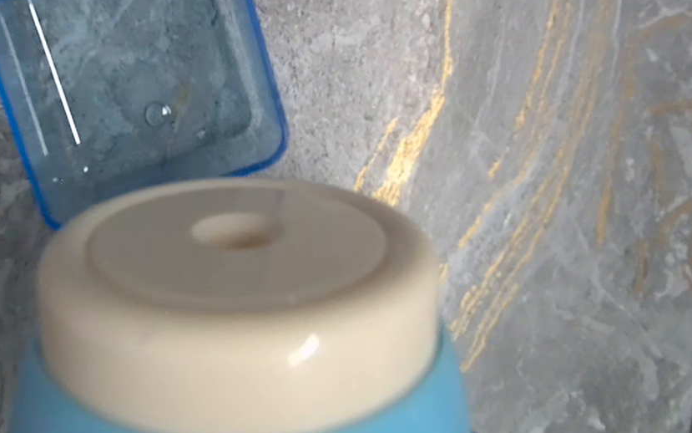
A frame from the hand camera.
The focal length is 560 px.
The range from the camera to pixel (39, 60) is 115 mm.
From the viewpoint of this photo, pixel (581, 183) is 160 mm away.
Pixel (70, 203) is at a depth of 124 mm.
From the viewpoint of this photo, pixel (500, 31) is 145 mm away.
